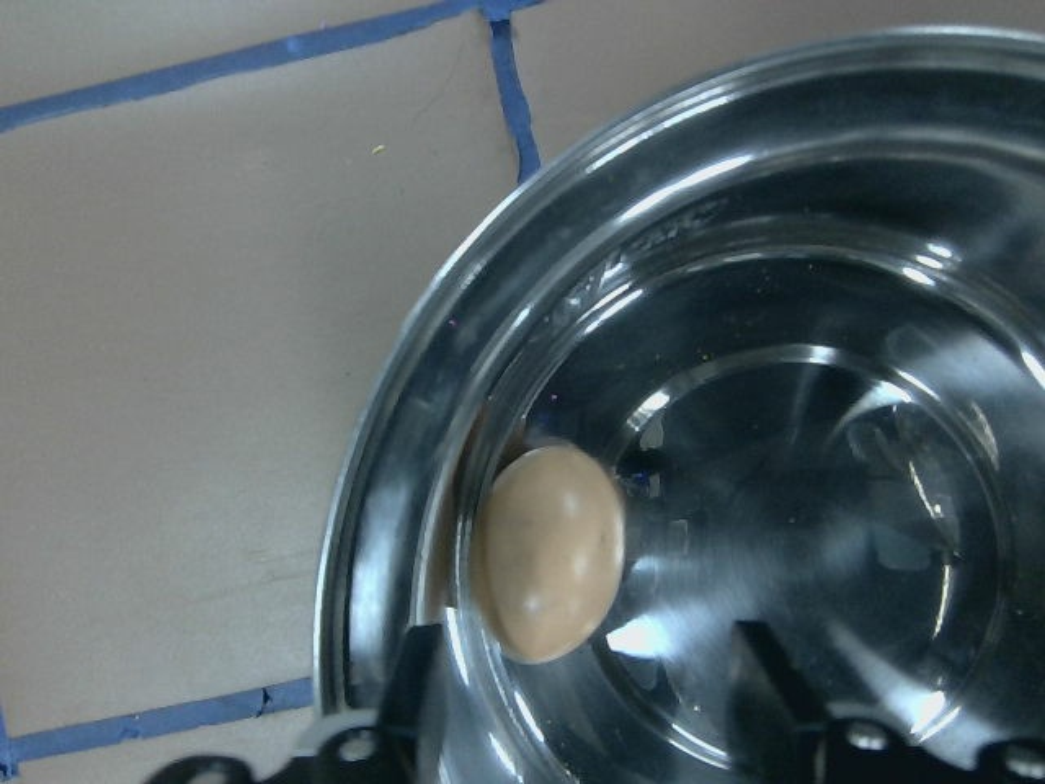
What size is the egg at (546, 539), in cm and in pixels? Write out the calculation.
True size ≈ 6.2 cm
Opposite edges: (546, 446), (546, 660)
Size in pixels = 660 − 446 = 214 px
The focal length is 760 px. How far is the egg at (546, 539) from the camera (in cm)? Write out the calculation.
Depth = focal length × true size / size in pixels = 760 × 6.2 / 214 = 22.0 cm
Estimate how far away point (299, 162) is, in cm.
33.3
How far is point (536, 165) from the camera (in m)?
0.328
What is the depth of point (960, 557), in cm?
25.2
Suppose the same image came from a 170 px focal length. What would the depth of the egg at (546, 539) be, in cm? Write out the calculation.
Depth = focal length × true size / size in pixels = 170 × 6.2 / 214 = 4.9 cm
